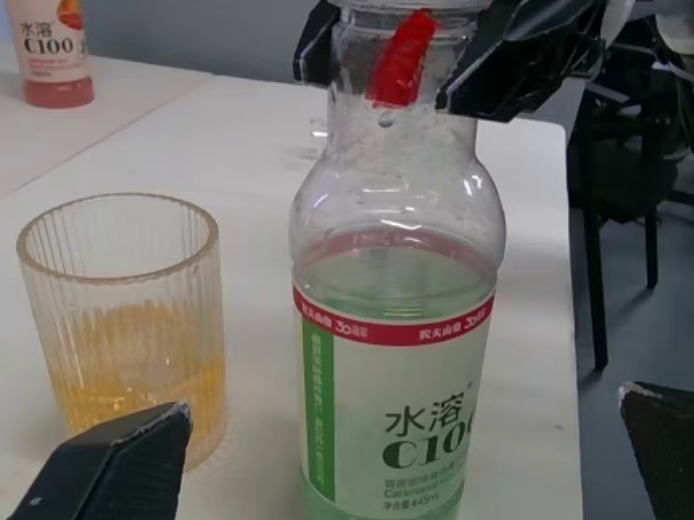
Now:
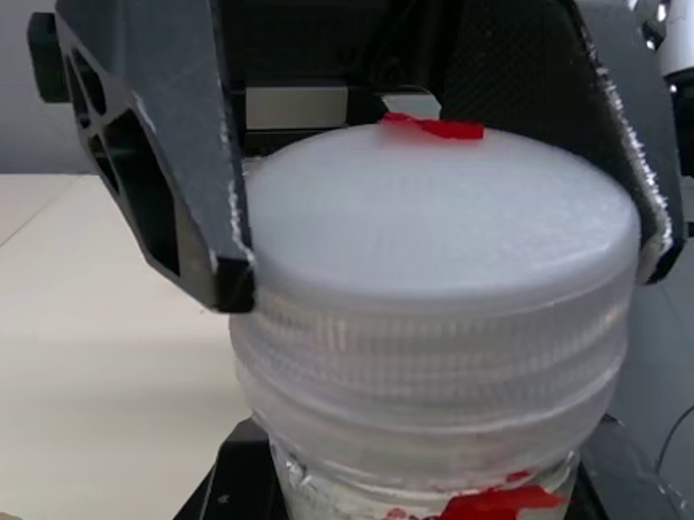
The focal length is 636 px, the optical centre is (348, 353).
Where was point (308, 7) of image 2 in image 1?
out of view
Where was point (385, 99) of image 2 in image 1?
out of view
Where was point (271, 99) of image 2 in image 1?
out of view
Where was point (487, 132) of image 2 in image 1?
out of view
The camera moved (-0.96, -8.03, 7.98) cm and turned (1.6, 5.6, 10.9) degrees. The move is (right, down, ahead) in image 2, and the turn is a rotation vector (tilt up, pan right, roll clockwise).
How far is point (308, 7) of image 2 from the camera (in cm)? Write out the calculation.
Match in image 1: out of view, so can't triangulate
Depth by eye ≈ 9.6 cm
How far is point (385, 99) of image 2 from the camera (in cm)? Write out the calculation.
Match in image 1: out of view, so can't triangulate
Depth by eye ≈ 11.4 cm
